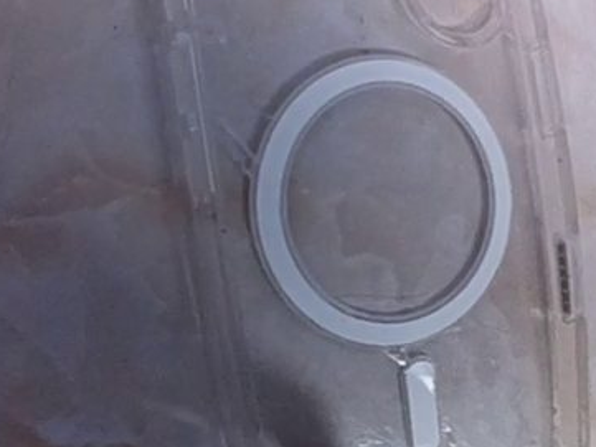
Looking at this photo, is point (4, 122) or point (365, 93) farther from where the picture was taken?
Answer:
Point (365, 93).
Pick the nearer of point (591, 446) and point (68, 350).
Answer:
Point (68, 350).
How far away does point (439, 147) sit from the point where this was shot?
Answer:
~115 mm.
Range to point (83, 213)?
Answer:
~93 mm.
How far does the camera sit from point (430, 164)?
Answer:
~114 mm.
